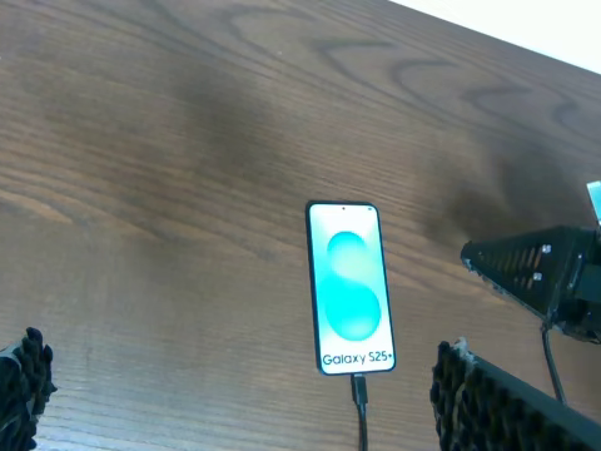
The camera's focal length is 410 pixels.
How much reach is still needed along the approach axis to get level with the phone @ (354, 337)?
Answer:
216 millimetres
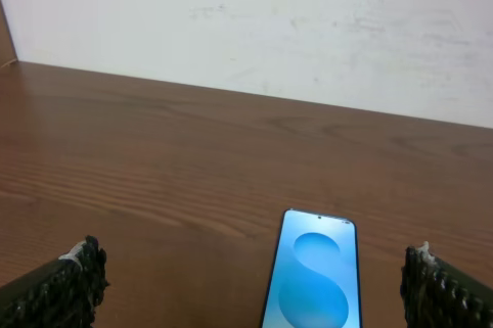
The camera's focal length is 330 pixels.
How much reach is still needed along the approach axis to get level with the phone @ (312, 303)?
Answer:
111 millimetres
